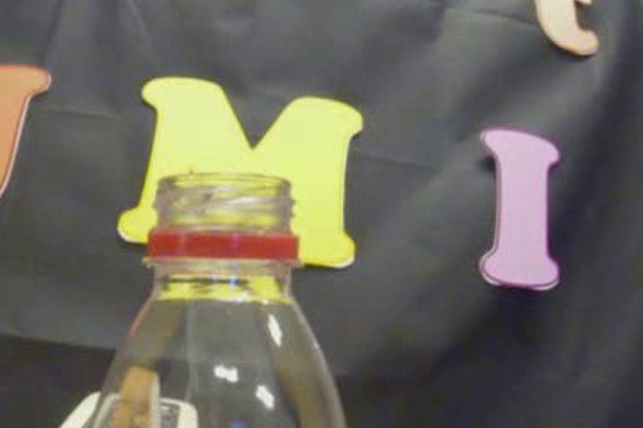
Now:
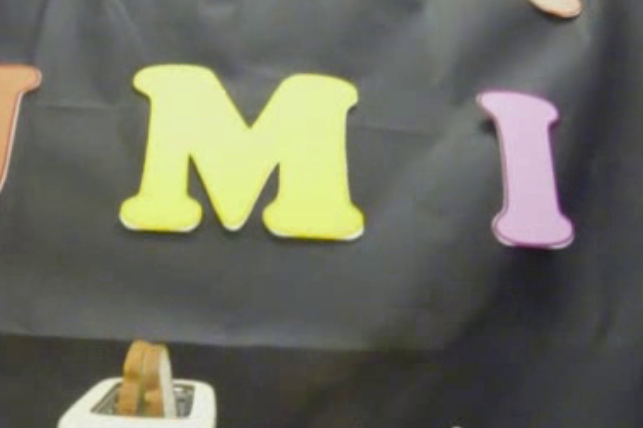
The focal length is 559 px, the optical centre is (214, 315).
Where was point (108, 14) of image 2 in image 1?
[123, 19]
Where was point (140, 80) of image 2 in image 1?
[149, 91]
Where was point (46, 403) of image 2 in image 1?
[36, 405]
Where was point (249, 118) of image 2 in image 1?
[253, 138]
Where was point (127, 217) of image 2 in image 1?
[124, 228]
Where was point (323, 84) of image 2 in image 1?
[330, 108]
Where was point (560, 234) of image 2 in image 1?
[546, 276]
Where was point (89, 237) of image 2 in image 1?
[86, 245]
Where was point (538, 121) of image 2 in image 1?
[538, 162]
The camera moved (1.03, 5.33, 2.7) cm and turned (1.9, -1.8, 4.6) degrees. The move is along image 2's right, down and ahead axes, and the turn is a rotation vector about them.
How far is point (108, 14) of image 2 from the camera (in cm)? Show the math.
Same point in image 1: (123, 19)
Lens distortion: too large to triangulate
Depth by eye: about 77.0 cm
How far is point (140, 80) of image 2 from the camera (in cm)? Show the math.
Same point in image 1: (149, 91)
Lens distortion: too large to triangulate
Depth by eye: about 76.8 cm
